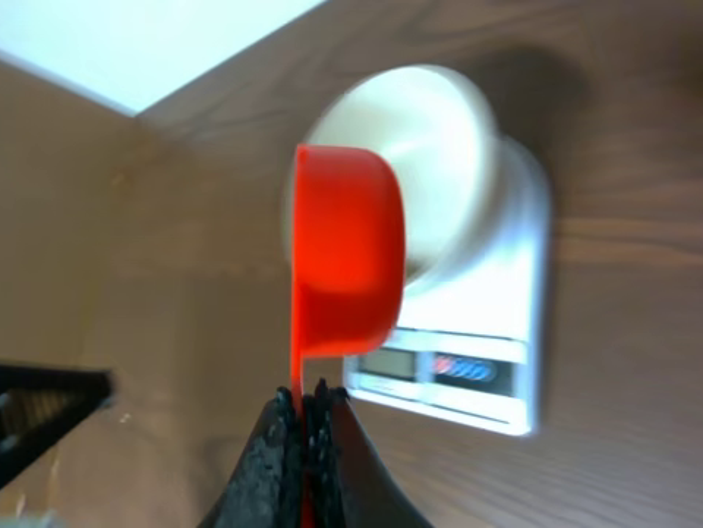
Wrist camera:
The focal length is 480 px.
range to the red plastic measuring scoop located at (347, 239) (centimeters): 9.3
true length of the red plastic measuring scoop located at (347, 239) (centimeters): 4.4
grip width for the red plastic measuring scoop located at (347, 239) (centimeters): 2.3
the white scale located at (451, 371) camera range (centimeters): 34.1
